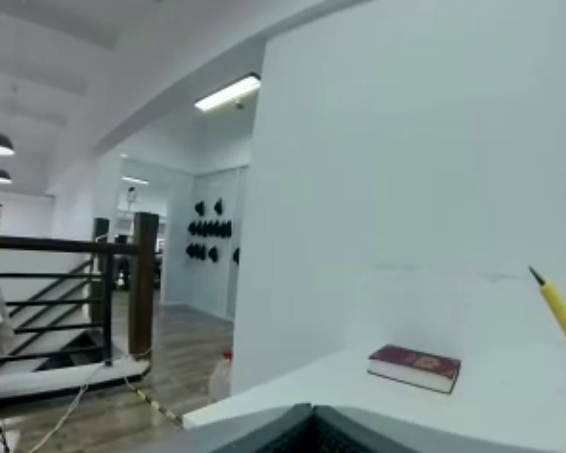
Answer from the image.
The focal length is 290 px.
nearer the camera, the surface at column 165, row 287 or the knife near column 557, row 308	the knife near column 557, row 308
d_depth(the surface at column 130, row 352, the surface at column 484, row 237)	1.4 metres
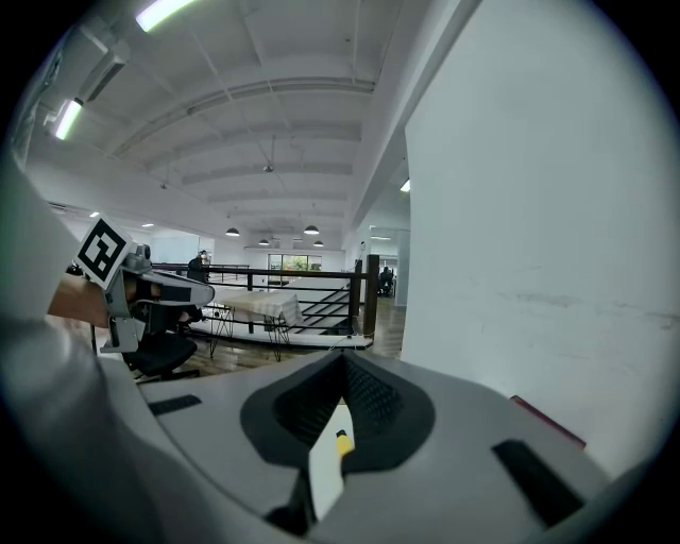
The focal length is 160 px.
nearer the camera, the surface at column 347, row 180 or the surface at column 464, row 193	the surface at column 464, row 193
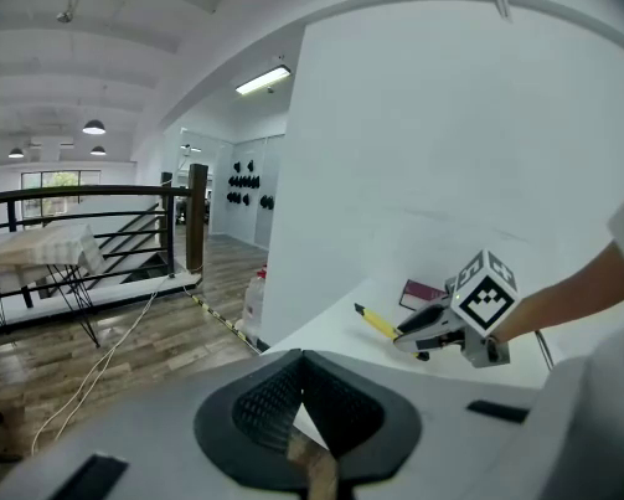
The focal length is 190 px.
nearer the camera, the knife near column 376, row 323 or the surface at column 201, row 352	the knife near column 376, row 323
